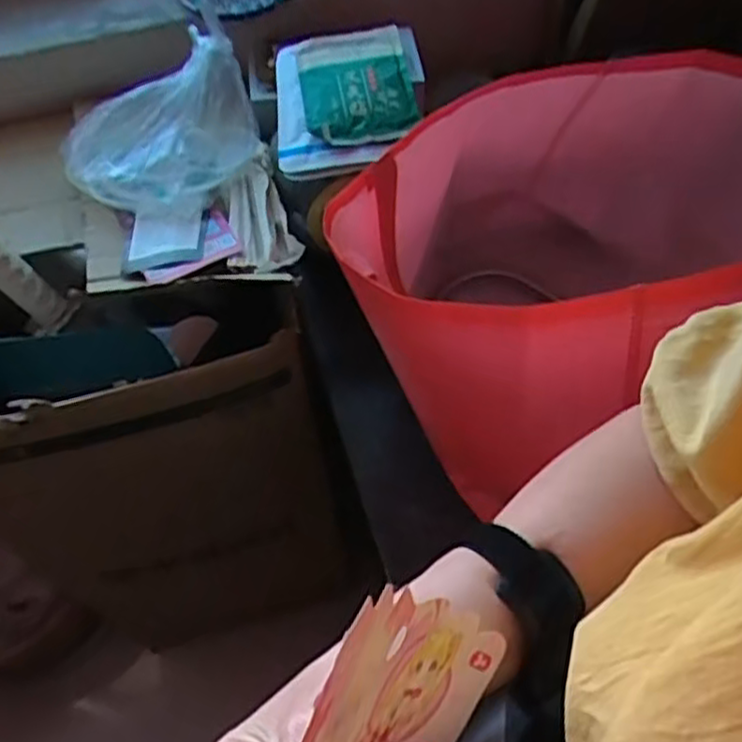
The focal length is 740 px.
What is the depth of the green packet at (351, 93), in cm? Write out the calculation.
Endpoints: (302, 103), (413, 82)
Real size ~ 10.2 cm
Apparent size = sqrt((413 - 302)**2 + (103 - 82)**2) = 113 px
Distance from the camera = focal length * real size / apparent size = 740 * 10.2 / 113 = 66.8 cm
